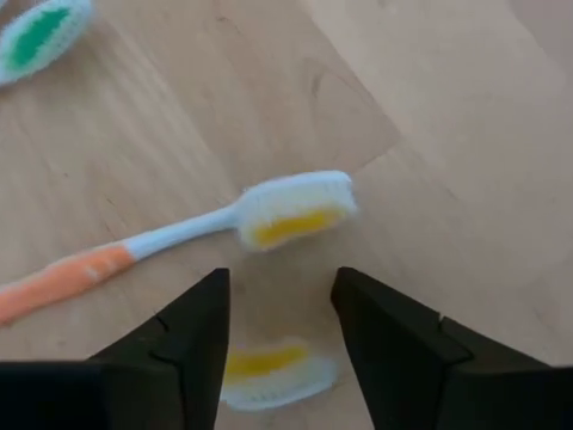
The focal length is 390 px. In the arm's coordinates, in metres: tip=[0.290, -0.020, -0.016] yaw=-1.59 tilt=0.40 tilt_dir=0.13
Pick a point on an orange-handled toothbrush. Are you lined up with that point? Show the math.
Orange-handled toothbrush: at (103, 269)
Spot straight below the gripper: (284, 282)
Offset right in the picture ≈ -0.047 m
Offset up in the picture ≈ 0.004 m
Picture right, in the arm's axes = (cos(yaw), sin(yaw)) = (cos(-1.59), sin(-1.59)) = (-0.019, -1.000)
Picture up, in the arm's axes = (-sin(yaw), cos(yaw)) = (1.000, -0.019)
Move = offset right · picture right + offset up · picture up = -0.047 · (-0.019, -1.000) + 0.004 · (1.000, -0.019) = (0.005, 0.047) m
Target = tip + move = (0.290, -0.020) + (0.005, 0.047) = (0.295, 0.027) m
Distance to move = √(0.005² + 0.047²) = 0.047 m
Lined up (within 0.02 m)? 0.047 ≥ 0.02, so no
